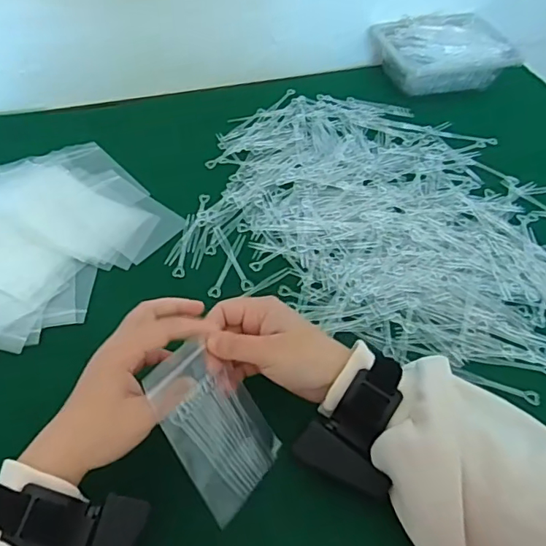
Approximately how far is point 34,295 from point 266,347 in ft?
0.766

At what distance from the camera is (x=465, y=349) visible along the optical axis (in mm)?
478

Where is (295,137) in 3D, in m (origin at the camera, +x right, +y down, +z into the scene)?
(0.027, -0.169, 0.642)

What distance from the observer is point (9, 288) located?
460 mm

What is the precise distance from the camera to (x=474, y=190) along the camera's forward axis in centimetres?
60.3

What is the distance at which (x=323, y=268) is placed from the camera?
1.693ft

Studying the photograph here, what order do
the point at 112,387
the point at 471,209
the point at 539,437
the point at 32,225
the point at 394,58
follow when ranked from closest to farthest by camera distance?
the point at 112,387
the point at 539,437
the point at 32,225
the point at 471,209
the point at 394,58

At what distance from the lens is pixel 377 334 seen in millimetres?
480

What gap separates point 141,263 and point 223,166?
174 millimetres

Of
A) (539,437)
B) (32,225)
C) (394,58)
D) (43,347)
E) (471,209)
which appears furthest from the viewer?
(394,58)

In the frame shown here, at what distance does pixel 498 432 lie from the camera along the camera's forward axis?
37.1 cm

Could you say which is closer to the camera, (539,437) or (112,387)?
(112,387)

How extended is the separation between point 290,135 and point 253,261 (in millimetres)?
208

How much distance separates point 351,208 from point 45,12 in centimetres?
50.1

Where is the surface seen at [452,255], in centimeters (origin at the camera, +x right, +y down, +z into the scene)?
(18.2, -1.8, 53.7)

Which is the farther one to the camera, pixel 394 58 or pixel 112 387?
pixel 394 58

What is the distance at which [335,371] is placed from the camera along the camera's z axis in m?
0.381

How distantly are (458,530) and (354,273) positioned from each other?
242 mm

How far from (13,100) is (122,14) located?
197 millimetres

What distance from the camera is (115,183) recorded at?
56.7 cm

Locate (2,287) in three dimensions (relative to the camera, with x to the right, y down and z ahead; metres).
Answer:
(-0.251, 0.014, 0.459)

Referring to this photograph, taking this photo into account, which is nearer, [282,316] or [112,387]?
[112,387]

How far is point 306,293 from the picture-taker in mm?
503
